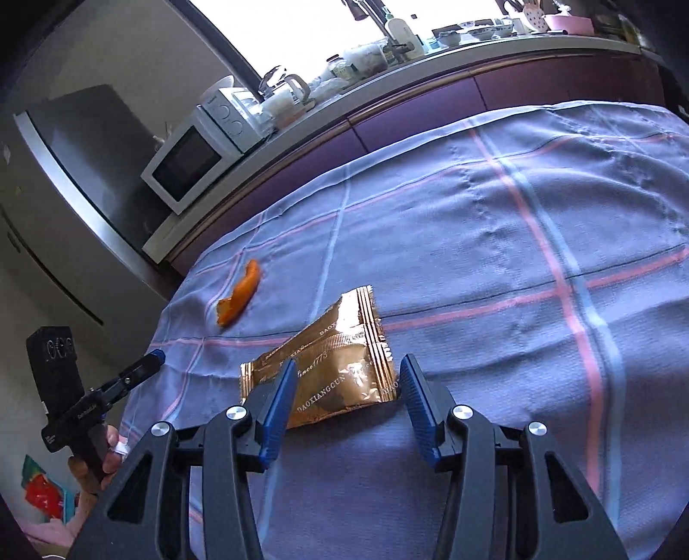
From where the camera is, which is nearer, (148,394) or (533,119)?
(533,119)

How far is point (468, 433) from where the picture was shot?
0.06m

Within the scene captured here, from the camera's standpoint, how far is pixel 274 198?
2.052 ft

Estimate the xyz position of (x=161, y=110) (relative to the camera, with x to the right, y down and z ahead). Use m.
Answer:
(-0.858, -0.873, 0.756)

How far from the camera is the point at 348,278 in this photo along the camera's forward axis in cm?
19.3

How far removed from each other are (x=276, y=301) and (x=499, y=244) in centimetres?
18.1

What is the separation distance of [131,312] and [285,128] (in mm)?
874

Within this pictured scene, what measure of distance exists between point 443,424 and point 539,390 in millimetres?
47

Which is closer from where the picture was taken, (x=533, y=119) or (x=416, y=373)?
(x=416, y=373)

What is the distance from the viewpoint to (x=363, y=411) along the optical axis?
12.2cm

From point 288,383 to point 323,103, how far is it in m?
0.96

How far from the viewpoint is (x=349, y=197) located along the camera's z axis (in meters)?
0.28

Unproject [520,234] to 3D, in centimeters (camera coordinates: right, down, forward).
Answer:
(10.4, -3.8, 13.0)

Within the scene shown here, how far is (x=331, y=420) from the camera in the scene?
128mm

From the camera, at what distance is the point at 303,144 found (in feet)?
1.77

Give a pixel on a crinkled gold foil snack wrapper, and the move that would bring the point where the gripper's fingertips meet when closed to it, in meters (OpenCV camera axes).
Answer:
[327,370], offset (-0.011, -0.002, -0.004)

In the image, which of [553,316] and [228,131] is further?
[228,131]

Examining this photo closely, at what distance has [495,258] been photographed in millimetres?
133
